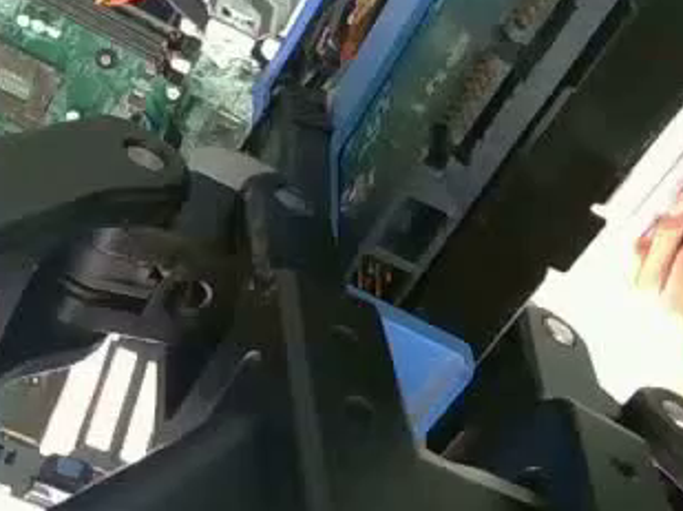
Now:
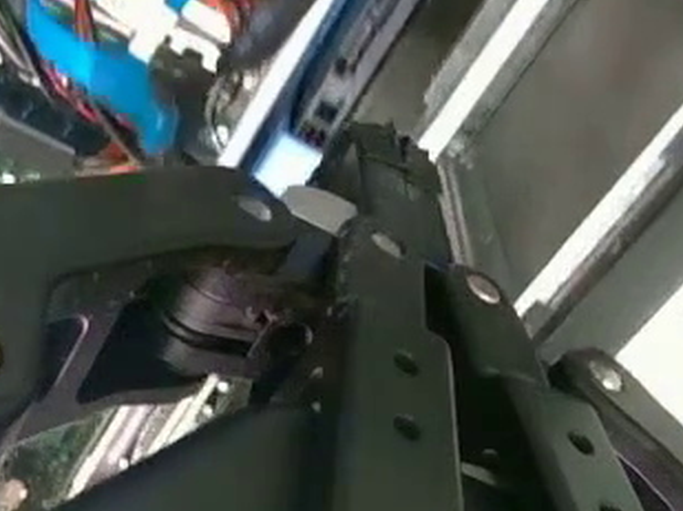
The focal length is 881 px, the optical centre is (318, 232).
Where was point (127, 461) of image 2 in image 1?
hidden
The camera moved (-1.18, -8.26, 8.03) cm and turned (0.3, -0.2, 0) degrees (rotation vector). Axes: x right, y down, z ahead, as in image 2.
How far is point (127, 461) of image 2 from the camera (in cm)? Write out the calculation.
In image 1: hidden, so can't triangulate
Estimated depth ≈ 36.3 cm
